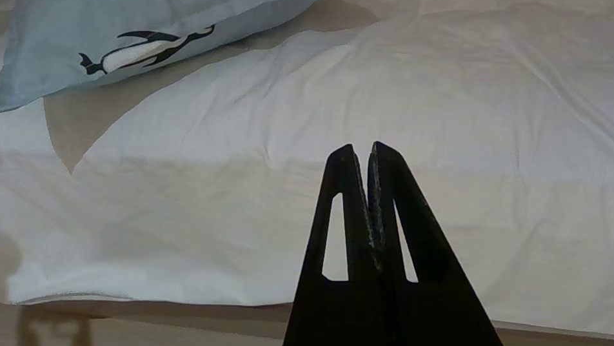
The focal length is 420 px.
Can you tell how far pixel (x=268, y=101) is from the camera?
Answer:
0.416 m
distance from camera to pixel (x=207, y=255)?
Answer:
0.485 m
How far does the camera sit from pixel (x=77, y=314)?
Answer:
0.862 m
